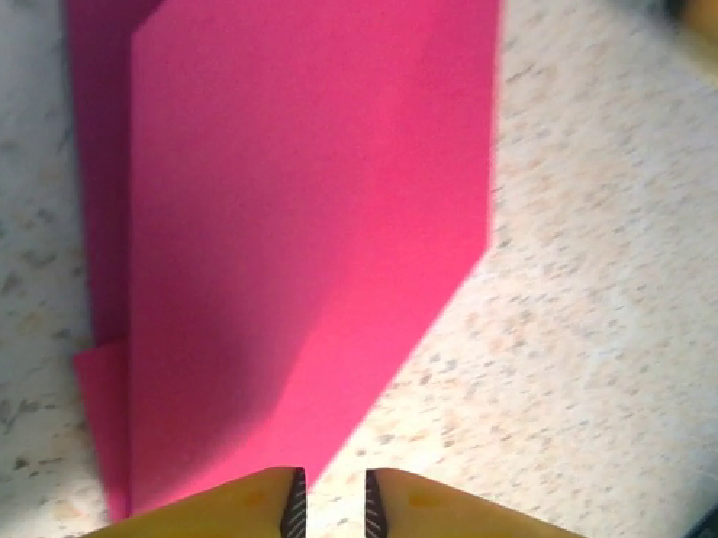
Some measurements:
What's the distance to the spot at 617,58 from the camera position? Answer: 6.8 in
What is the direct line distance between the spot at 80,457 and the spot at 617,58? Answer: 6.9 in
By how much does the camera's distance to the spot at 486,142 exceed its distance to the spot at 70,208? Answer: 2.3 in
Depth to the spot at 514,316, please. Answer: 6.7 in
How much distance separates the camera from the spot at 60,335? Answer: 3.4 in
